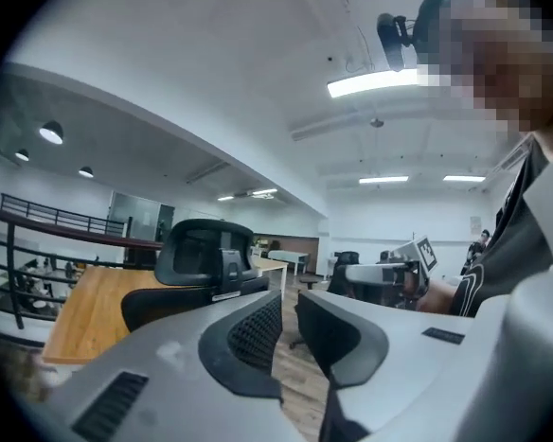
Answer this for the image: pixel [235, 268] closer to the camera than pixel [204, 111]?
Yes.

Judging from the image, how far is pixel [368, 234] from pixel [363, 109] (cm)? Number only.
383

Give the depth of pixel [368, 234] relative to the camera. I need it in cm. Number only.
435

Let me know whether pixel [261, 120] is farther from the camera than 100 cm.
Yes.

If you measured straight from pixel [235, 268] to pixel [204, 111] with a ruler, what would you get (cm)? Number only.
206

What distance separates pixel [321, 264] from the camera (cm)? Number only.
515

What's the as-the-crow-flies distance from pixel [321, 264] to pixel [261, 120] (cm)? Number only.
494

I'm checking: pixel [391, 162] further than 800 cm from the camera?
No.

